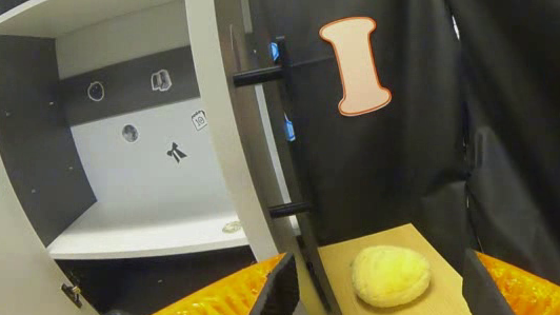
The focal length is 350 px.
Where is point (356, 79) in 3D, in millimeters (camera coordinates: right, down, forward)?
(216, -255, 931)

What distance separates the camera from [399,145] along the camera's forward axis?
0.998 metres

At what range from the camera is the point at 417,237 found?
2.874ft

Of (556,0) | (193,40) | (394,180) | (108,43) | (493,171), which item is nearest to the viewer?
(193,40)

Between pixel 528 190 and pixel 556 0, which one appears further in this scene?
pixel 528 190

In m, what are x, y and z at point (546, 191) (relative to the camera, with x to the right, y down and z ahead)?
(0.676, 0.126, 0.676)

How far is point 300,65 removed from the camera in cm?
90.5

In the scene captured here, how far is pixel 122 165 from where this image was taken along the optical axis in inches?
27.76

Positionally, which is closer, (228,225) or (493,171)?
(228,225)

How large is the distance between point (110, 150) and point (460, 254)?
3.630 ft

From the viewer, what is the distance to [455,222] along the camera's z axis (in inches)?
39.43

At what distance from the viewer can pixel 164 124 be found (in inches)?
27.38

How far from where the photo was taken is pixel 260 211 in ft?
0.591

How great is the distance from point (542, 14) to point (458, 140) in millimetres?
540

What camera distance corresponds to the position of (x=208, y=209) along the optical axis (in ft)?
2.188

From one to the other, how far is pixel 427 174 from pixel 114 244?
3.001 ft

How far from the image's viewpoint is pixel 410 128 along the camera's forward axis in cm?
99.2

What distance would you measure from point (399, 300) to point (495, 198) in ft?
1.708

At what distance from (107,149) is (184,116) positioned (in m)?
0.207

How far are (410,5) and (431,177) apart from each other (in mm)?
636

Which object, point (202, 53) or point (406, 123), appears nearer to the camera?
point (202, 53)

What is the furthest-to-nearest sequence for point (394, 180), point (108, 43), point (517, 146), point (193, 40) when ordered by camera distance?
point (394, 180) > point (517, 146) > point (108, 43) > point (193, 40)

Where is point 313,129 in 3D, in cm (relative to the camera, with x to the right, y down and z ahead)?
(9.3, -9.1, 95.3)
